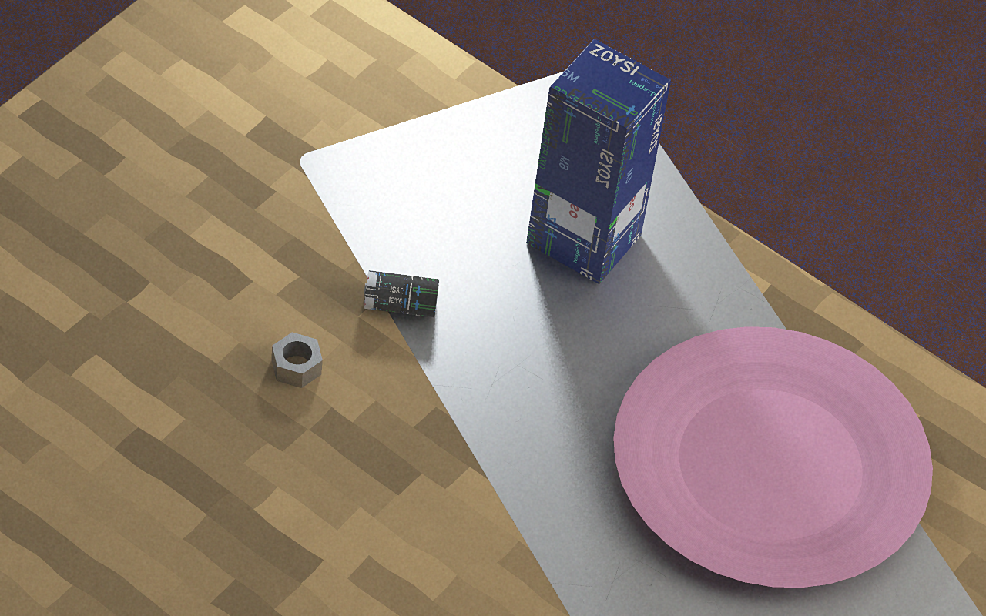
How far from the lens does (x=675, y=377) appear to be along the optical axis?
275.1 cm

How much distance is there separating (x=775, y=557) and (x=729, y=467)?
98mm

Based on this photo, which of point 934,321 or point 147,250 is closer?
point 147,250

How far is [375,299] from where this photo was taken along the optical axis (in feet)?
9.064

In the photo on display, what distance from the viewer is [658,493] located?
267.6 cm

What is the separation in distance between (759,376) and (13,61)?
161.9 cm

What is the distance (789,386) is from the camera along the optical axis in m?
2.765

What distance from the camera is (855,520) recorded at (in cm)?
268.3

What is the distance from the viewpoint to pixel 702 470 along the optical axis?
2.705 m

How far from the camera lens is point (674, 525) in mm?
2655

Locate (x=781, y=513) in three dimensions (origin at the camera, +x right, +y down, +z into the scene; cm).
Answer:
(23.8, 17.0, 268.4)

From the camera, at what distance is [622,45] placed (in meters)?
4.216

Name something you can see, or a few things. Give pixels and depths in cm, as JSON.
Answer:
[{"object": "battery", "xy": [401, 293], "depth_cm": 276.1}, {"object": "plate", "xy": [773, 456], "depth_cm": 271.9}]

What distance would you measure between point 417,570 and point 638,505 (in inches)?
7.49

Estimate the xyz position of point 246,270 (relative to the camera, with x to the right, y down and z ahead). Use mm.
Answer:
(-212, -32, 2800)

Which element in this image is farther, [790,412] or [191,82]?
[191,82]

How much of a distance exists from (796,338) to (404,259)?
0.344 meters
